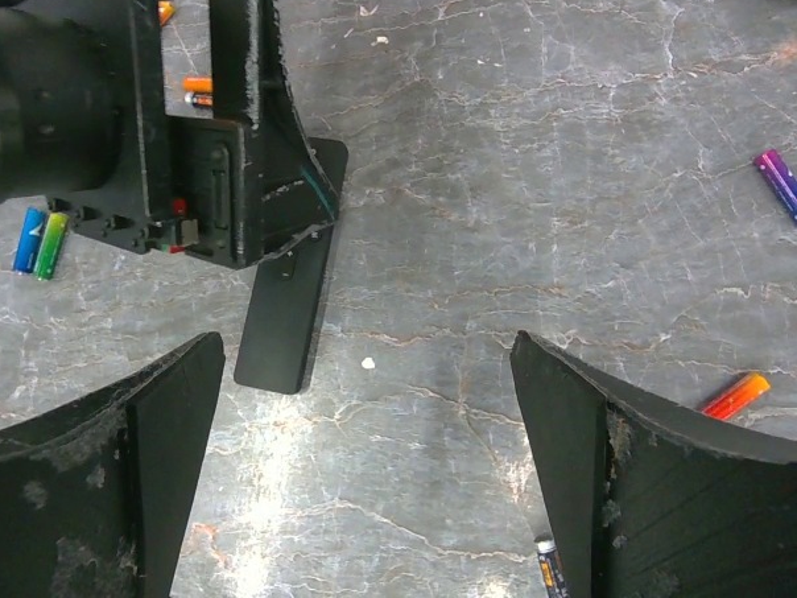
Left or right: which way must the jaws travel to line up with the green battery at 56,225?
Left
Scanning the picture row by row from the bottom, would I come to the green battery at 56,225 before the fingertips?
No
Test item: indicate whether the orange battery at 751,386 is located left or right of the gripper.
Right
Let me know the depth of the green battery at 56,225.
Approximately 13.1 in
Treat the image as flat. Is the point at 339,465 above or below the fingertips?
Below
